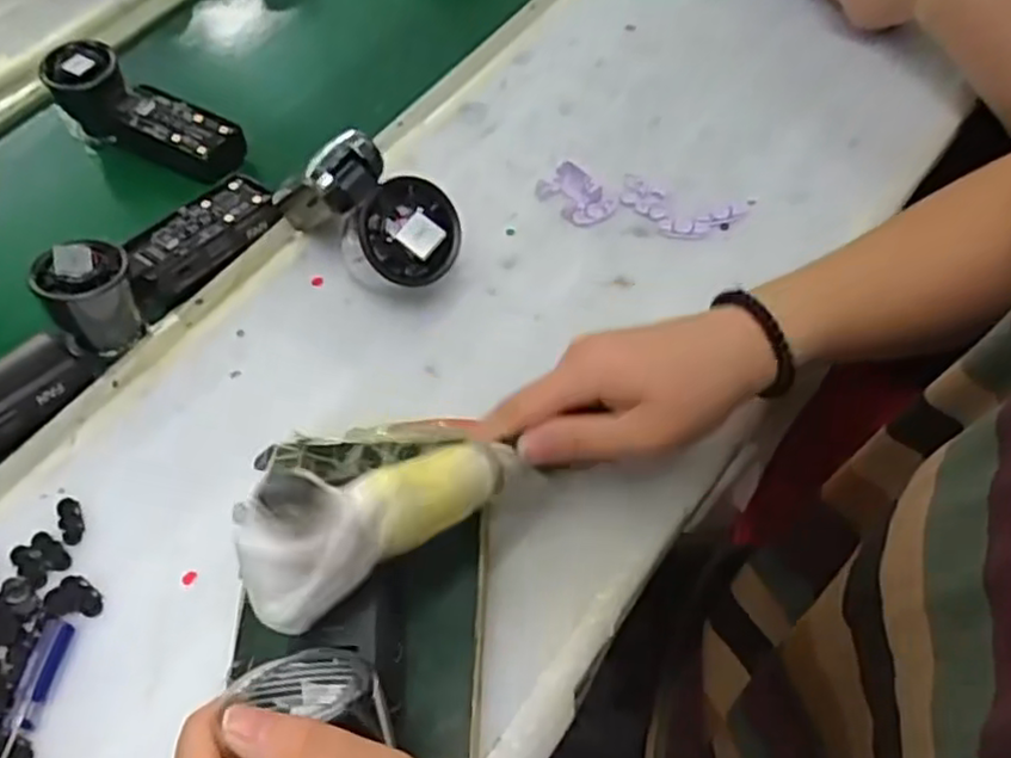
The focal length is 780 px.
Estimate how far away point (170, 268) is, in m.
0.474
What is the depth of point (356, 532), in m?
0.295
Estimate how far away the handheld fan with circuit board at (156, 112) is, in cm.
58.7
